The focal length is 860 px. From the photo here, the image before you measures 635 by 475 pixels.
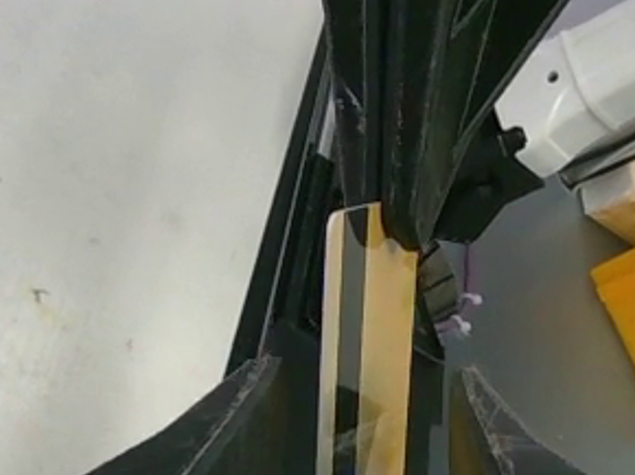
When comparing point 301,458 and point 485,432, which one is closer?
point 485,432

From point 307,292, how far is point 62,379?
6.80 inches

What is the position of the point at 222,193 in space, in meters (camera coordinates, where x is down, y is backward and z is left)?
(-0.026, -0.533, 0.057)

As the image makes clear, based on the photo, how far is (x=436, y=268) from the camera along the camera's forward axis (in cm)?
62.6

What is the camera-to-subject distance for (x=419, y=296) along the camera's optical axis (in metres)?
0.60

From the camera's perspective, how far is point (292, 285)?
1.755ft

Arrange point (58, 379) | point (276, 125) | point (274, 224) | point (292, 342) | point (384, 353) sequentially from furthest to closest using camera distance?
point (276, 125)
point (274, 224)
point (292, 342)
point (58, 379)
point (384, 353)

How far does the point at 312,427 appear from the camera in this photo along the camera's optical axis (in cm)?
49.3

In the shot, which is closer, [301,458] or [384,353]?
[384,353]

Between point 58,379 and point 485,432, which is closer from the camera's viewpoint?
point 485,432

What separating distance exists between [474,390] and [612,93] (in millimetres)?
364

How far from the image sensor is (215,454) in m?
0.10

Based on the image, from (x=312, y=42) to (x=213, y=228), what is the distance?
8.68 inches

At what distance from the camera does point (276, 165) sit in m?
0.58

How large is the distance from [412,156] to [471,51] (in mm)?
30

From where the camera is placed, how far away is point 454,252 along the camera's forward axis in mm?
670

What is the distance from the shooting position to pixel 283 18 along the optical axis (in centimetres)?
66.2

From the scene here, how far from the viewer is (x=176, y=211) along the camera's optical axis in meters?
0.50

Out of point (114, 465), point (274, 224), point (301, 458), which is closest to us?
point (114, 465)

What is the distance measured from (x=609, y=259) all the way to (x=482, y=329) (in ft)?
0.90

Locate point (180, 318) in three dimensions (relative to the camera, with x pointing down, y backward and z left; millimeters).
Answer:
(44, -469, 73)

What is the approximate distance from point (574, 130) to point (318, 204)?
185 millimetres

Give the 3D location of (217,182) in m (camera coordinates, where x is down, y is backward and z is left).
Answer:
(-0.033, -0.534, 0.059)
